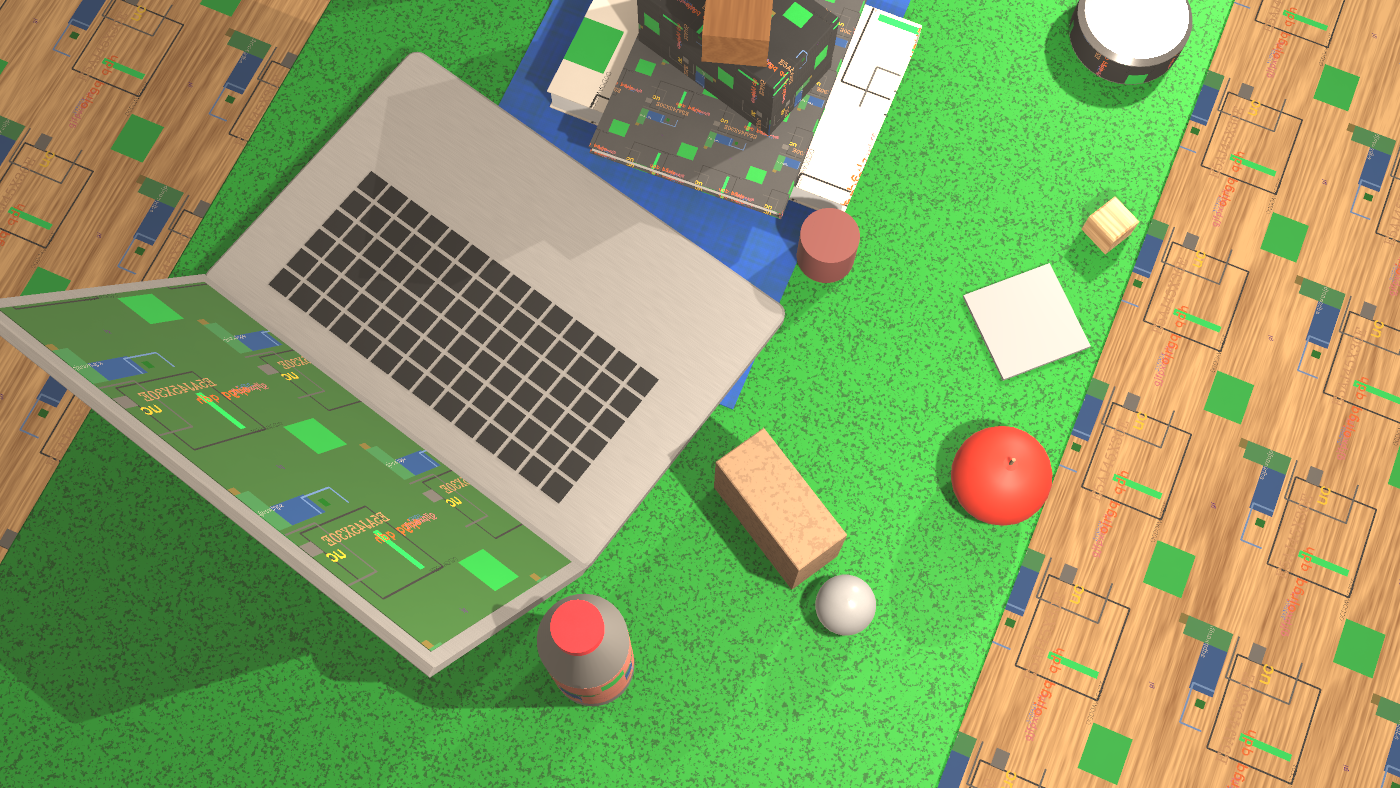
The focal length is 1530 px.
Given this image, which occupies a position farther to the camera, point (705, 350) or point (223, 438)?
point (705, 350)

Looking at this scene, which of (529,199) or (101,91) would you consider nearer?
(529,199)

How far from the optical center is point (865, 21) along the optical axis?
113.4cm

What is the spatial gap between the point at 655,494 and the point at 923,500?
18.4 cm

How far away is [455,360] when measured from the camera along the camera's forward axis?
1066 mm

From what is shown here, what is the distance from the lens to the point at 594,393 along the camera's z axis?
1.058 metres

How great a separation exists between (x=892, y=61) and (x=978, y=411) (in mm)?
268

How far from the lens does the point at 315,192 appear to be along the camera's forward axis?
1104 mm

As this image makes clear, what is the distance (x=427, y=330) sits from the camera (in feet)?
3.517

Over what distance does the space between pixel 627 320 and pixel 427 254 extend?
0.152 meters

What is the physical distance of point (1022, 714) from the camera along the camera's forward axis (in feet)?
5.760

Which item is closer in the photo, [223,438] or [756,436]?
[223,438]

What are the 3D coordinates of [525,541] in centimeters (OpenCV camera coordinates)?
(-11.5, 9.7, 100.3)

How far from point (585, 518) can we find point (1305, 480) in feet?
3.756

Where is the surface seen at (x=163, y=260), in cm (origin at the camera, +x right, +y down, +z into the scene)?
(-67.3, -16.8, 191.7)

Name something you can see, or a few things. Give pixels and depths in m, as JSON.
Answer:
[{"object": "cube", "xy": [1110, 225], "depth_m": 1.086}, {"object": "cylinder", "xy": [827, 245], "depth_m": 1.065}]

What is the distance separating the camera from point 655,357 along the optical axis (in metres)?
1.068

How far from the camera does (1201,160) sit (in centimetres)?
197.1
